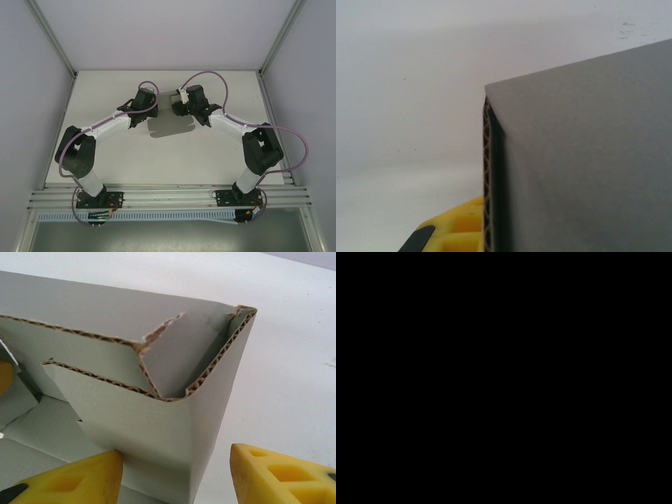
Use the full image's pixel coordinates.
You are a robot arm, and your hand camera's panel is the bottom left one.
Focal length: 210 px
left/right + up/down from the gripper's centerline to the paper box seen at [157, 420]
5 mm to the left, 32 mm up
